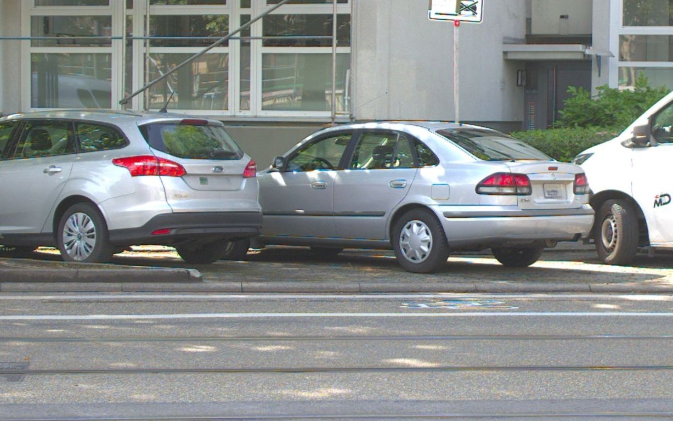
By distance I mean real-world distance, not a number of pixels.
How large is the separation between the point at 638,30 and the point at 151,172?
53.0ft

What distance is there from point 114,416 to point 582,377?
2.85 metres

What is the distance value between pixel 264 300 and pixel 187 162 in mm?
2463

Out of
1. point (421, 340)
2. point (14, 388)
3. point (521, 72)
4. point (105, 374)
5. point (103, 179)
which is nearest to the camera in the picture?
point (14, 388)

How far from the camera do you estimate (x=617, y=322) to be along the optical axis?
1328 centimetres

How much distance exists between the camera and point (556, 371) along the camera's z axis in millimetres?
10845

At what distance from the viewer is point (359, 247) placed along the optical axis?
18.4 meters

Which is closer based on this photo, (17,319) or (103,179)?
(17,319)

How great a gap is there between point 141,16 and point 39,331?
45.1 feet

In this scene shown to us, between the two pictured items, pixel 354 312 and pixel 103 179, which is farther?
pixel 103 179

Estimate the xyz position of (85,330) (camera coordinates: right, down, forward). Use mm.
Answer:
(-1684, 802, 12677)

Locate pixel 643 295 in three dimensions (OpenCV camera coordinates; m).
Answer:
(2.65, 0.72, 16.20)

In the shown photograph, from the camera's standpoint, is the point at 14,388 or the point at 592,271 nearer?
the point at 14,388

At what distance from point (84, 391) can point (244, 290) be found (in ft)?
19.8

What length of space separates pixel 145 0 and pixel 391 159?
13210mm

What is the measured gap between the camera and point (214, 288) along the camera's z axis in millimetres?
15872

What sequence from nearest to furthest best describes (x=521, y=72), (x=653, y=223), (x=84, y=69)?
1. (x=653, y=223)
2. (x=84, y=69)
3. (x=521, y=72)

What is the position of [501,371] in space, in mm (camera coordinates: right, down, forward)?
(953, 924, 10850)

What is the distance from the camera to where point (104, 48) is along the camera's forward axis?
27250mm

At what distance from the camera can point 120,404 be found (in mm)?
9477

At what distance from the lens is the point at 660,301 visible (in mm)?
15389

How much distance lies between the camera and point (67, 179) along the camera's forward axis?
688 inches

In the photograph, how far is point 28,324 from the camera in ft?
42.9
